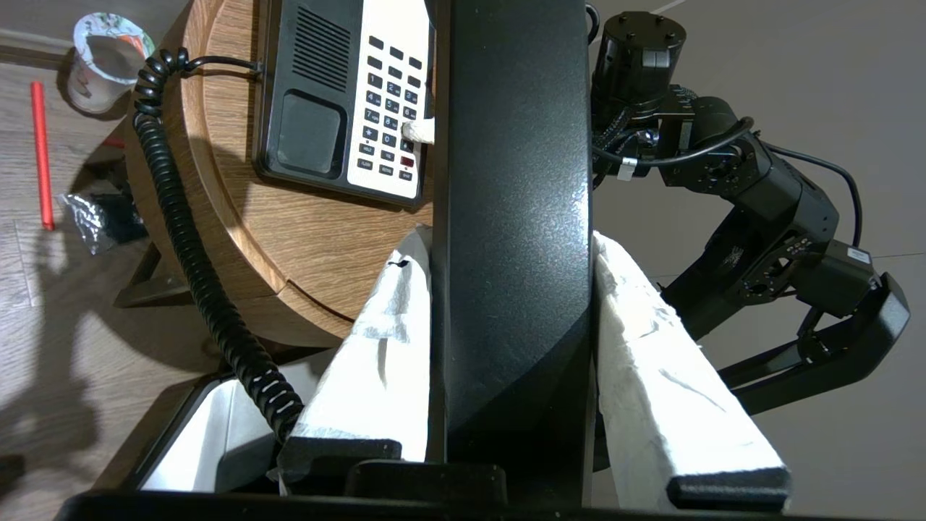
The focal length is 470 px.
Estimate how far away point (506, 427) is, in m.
0.091
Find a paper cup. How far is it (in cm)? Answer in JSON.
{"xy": [109, 58], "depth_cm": 66.5}
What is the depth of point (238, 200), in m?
0.344
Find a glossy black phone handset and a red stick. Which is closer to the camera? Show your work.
Glossy black phone handset: at (514, 180), depth ≈ 9.5 cm
Red stick: at (42, 153), depth ≈ 72.2 cm
Depths: 9.5 < 72.2
Answer: glossy black phone handset
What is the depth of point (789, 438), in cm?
75.4
